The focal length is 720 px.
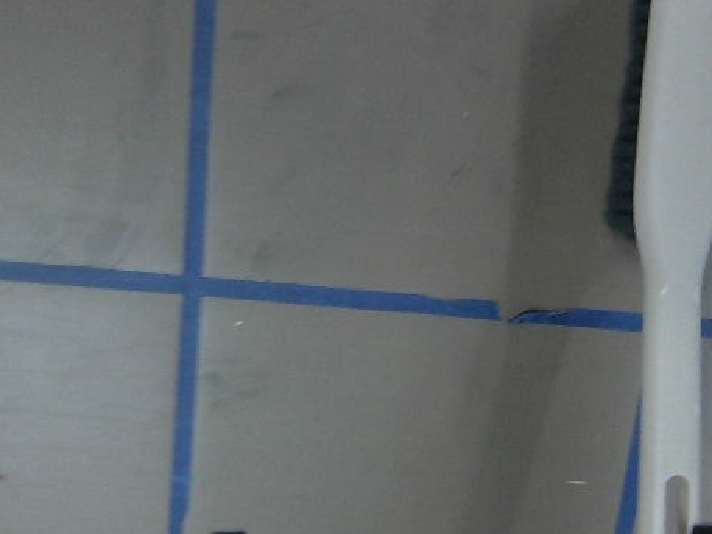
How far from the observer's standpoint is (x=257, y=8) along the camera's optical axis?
13.37 inches

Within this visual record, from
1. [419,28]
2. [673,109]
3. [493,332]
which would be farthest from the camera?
[493,332]

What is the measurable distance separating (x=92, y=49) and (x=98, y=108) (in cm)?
2.7

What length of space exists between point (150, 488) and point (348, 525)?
10.5 centimetres

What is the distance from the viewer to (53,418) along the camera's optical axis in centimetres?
38.0

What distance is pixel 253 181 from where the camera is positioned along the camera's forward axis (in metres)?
0.354

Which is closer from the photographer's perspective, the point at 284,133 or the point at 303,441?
the point at 284,133

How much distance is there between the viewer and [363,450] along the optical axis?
377 mm

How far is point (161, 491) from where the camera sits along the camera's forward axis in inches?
15.16

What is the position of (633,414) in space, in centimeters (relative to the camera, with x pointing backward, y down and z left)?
(-36.8, 7.8, -14.6)

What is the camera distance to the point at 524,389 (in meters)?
0.368

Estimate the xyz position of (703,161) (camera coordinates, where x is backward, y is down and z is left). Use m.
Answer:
(-0.294, -0.045, -0.146)

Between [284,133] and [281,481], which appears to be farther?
[281,481]

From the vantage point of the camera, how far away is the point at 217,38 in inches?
13.49

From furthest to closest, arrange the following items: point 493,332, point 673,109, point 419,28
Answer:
point 493,332
point 419,28
point 673,109

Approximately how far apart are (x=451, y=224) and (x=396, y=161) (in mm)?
41

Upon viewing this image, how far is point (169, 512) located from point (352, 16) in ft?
0.884

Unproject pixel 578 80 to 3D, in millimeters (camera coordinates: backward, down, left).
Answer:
(-339, -90, -107)

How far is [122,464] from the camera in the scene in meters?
0.383

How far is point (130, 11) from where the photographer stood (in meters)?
0.342

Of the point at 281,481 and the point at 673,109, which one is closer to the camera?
the point at 673,109

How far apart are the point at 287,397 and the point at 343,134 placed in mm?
136

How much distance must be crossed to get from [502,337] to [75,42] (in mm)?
248
